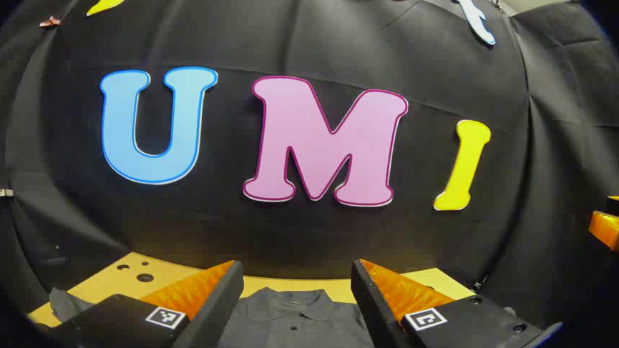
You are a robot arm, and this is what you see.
<question>The black cloth wall near x=300, y=135 closer than 1 m to the lens? Reply YES or NO.</question>
<answer>YES</answer>
<question>I need to know if the surface at x=237, y=328 is closer than 0.9 m to the camera. Reply YES or NO.</question>
<answer>YES</answer>
<question>In the actual world, the surface at x=277, y=31 is how far from the black cloth wall near x=300, y=135?</question>
<answer>0.287 m</answer>
